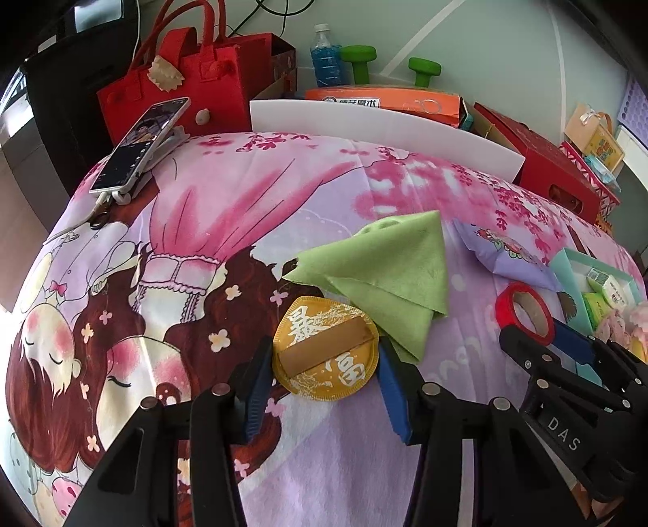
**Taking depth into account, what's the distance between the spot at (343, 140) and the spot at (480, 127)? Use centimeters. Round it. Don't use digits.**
Thirty-five centimetres.

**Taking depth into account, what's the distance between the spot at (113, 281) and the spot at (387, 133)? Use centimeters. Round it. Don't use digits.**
Thirty-three centimetres.

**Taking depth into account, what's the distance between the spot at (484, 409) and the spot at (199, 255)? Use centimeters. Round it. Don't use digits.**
Eighteen centimetres.

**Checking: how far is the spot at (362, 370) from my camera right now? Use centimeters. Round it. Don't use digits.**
Eleven centimetres.

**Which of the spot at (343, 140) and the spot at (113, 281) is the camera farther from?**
The spot at (343, 140).

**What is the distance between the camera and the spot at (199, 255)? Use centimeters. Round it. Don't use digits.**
Sixteen centimetres.

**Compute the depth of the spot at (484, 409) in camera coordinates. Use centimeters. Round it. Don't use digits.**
Seven centimetres.

